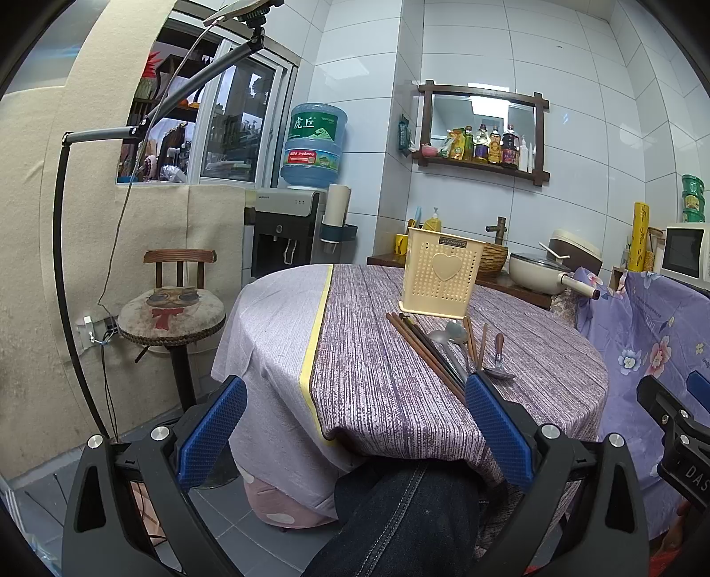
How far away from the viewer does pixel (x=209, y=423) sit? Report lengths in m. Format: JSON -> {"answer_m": 0.073}
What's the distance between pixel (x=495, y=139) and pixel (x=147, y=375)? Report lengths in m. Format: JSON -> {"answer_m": 1.892}
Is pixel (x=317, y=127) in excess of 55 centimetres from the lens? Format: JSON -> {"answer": true}
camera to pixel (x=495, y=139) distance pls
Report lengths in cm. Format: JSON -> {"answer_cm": 110.1}
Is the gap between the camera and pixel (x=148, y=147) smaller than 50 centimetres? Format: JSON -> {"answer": false}
